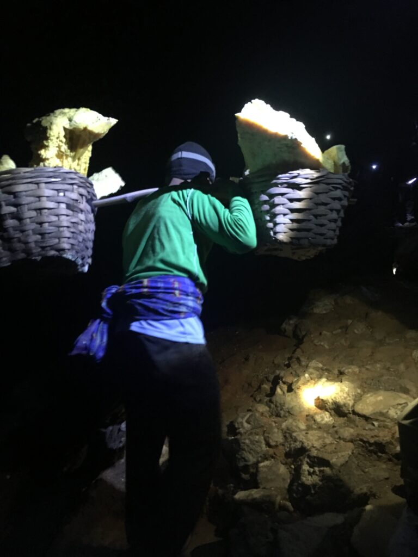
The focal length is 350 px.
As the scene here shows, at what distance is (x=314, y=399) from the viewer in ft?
8.70

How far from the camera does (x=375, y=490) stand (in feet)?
5.68

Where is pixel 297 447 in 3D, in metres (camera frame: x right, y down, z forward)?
(0.56, 1.06, 2.18)

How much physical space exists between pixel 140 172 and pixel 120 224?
2.11 feet

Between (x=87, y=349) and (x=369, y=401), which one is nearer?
(x=87, y=349)

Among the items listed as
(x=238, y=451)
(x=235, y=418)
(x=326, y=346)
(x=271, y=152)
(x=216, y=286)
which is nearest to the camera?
(x=271, y=152)

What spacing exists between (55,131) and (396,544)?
2.16m

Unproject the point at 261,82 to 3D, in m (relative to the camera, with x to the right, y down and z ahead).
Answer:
(0.60, -2.23, 3.96)

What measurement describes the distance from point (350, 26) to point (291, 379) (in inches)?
135

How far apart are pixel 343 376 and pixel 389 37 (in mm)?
3370

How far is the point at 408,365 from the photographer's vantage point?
2.77 m

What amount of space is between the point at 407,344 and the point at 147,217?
2690 mm

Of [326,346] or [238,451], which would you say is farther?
[326,346]

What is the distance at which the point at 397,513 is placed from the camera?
1.55 meters

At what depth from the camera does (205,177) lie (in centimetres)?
155

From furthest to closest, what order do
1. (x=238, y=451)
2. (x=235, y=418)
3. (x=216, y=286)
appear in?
(x=216, y=286)
(x=235, y=418)
(x=238, y=451)

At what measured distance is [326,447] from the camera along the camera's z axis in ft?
6.87

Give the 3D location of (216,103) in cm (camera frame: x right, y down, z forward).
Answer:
(8, -202, 399)

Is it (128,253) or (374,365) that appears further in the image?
(374,365)

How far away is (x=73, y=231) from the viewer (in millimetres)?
1347

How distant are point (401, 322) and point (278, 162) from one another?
9.14ft

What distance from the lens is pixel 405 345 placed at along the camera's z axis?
10.0ft

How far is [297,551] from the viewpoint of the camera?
4.79ft
